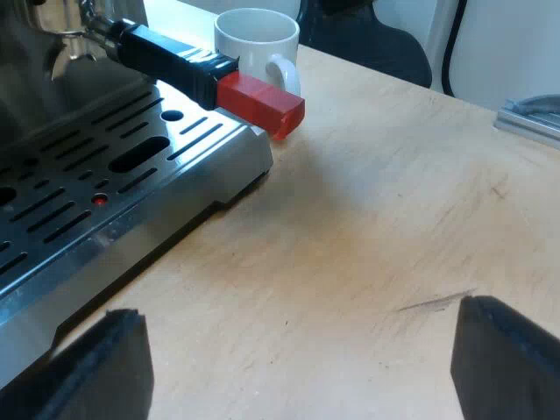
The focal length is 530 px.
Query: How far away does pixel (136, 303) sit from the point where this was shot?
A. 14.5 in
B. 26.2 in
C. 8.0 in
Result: A
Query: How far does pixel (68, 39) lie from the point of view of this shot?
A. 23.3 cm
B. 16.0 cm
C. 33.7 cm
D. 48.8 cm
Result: C
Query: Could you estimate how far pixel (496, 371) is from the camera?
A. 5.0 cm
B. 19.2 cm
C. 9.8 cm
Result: C
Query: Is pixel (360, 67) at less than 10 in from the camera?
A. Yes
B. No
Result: B
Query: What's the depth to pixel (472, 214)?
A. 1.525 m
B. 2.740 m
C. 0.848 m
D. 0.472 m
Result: D
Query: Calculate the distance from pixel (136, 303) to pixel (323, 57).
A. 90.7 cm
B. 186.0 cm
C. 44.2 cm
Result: C
